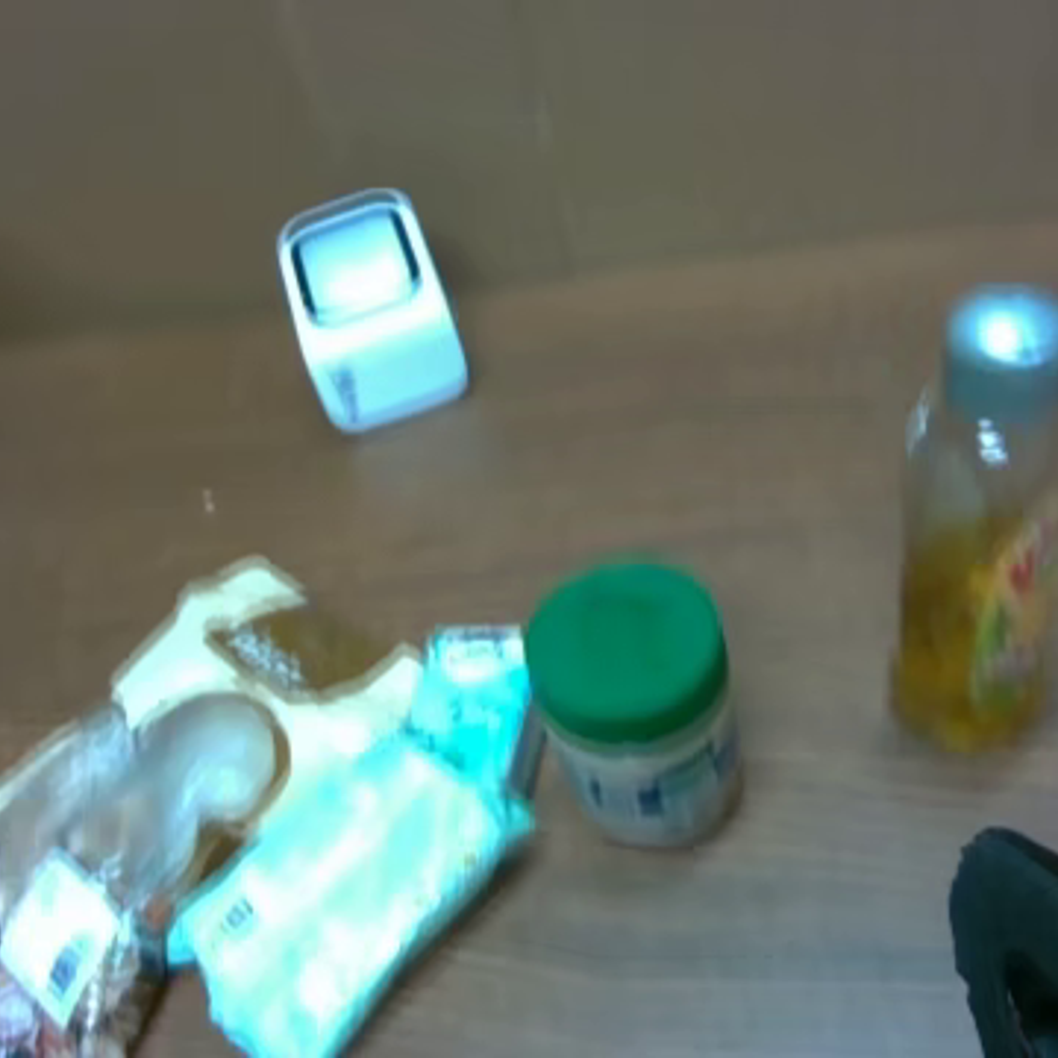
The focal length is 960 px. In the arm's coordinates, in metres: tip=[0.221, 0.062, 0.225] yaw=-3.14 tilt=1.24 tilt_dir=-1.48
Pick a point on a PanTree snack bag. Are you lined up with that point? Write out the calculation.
PanTree snack bag: at (260, 692)
Spot straight below the gripper: below the picture
Gap right in the picture ≈ -0.160 m
Gap up in the picture ≈ 0.198 m
Picture right, in the arm's axes = (cos(yaw), sin(yaw)) = (cos(-3.14), sin(-3.14)) = (-1.000, -0.002)
Picture up, in the arm's axes = (-sin(yaw), cos(yaw)) = (0.002, -1.000)
Move = gap right · picture right + gap up · picture up = -0.160 · (-1.000, -0.002) + 0.198 · (0.002, -1.000) = (0.160, -0.198) m
Target = tip + move = (0.221, 0.062) + (0.160, -0.198) = (0.381, -0.136) m
Distance to move = √(0.160² + (-0.198)²) = 0.255 m
Lined up (within 0.02 m)? 0.255 ≥ 0.02, so no
